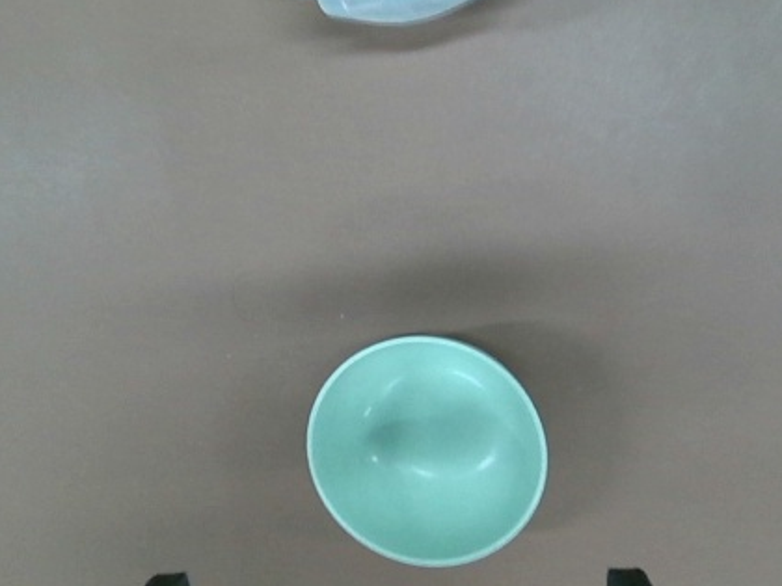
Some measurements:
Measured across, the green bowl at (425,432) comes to 13 centimeters.
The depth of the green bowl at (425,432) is 44 centimeters.
